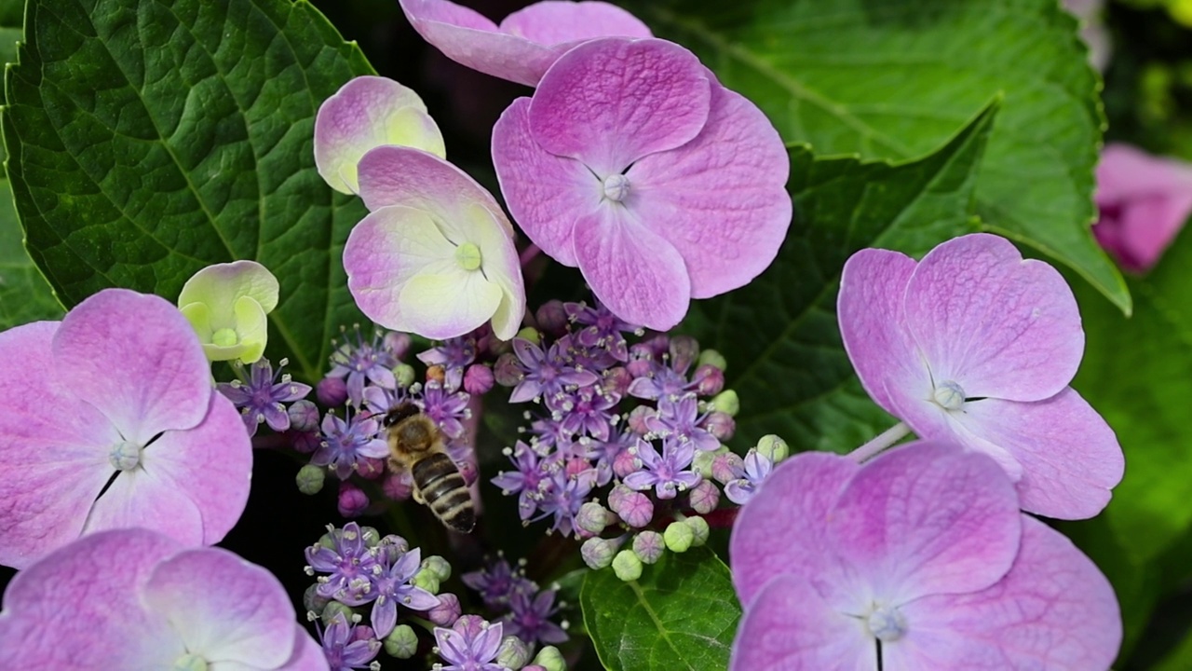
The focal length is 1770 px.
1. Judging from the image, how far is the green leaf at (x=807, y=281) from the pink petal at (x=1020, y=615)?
61 mm.
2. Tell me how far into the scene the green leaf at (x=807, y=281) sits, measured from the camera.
212 mm.
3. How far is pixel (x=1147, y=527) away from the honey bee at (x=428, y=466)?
142 mm.
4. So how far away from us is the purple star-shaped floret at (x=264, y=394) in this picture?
173 mm.
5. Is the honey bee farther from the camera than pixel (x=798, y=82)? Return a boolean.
False
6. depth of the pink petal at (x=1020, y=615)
162 mm.
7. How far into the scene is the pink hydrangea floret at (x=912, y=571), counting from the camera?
165 mm.
